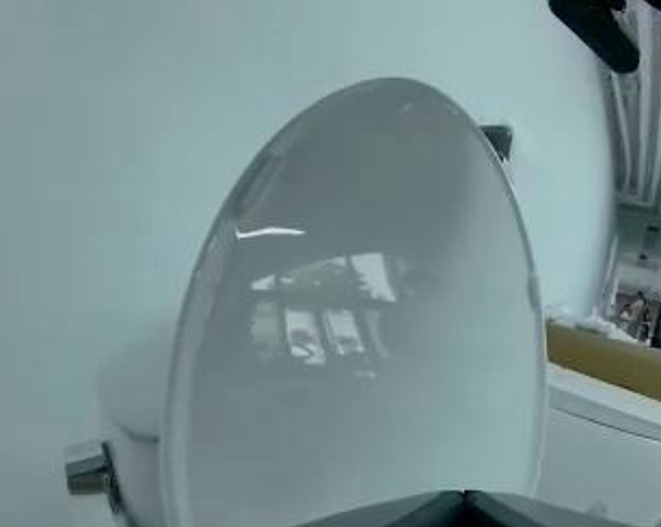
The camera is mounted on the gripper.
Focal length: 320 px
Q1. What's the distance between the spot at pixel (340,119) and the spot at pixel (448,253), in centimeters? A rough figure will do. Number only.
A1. 13

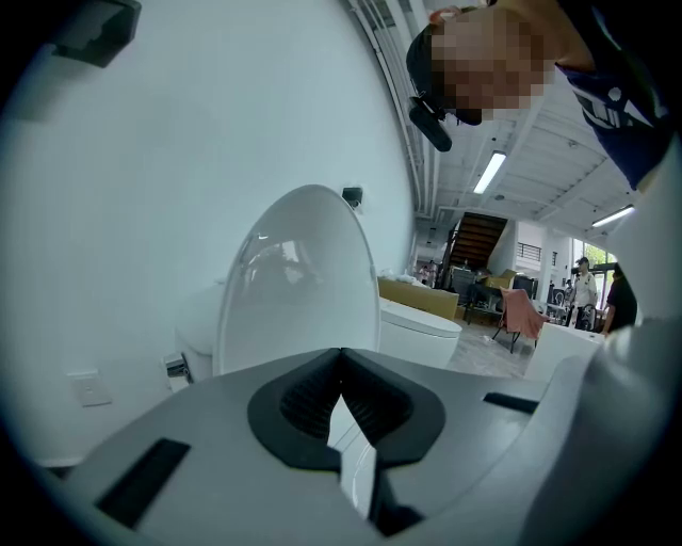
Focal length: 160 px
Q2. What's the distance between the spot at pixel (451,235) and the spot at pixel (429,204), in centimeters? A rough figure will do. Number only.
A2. 137

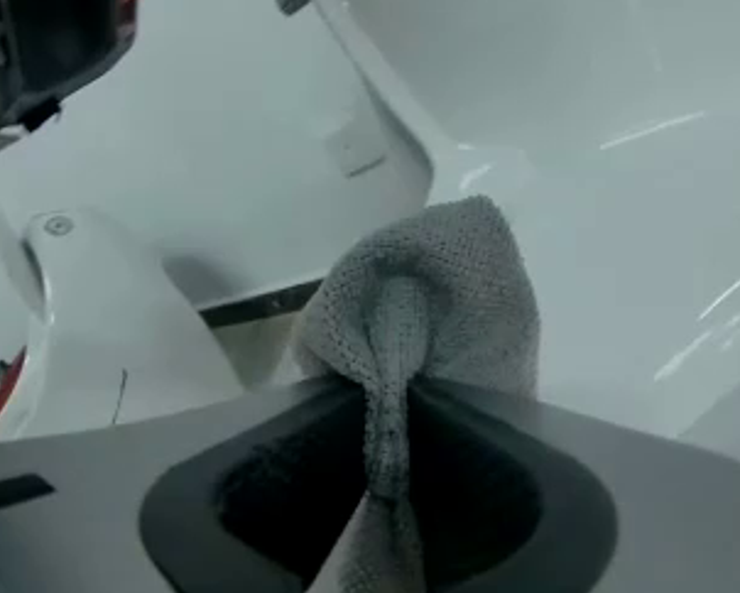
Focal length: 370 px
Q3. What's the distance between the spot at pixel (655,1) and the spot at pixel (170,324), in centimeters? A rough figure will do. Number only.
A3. 86

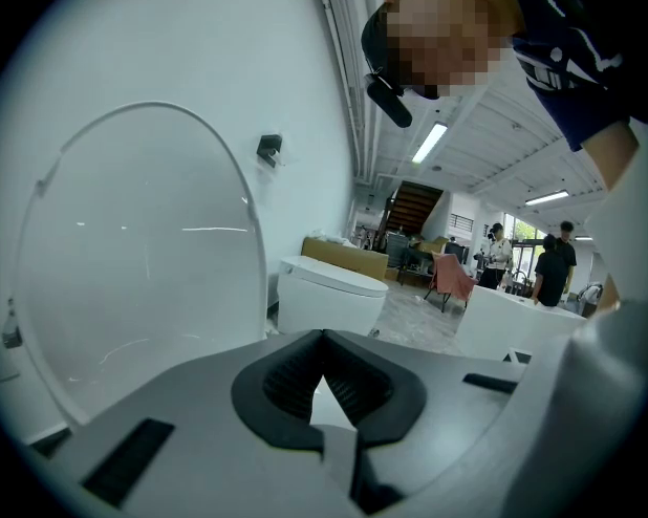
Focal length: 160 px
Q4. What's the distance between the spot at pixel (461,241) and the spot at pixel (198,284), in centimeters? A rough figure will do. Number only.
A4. 552

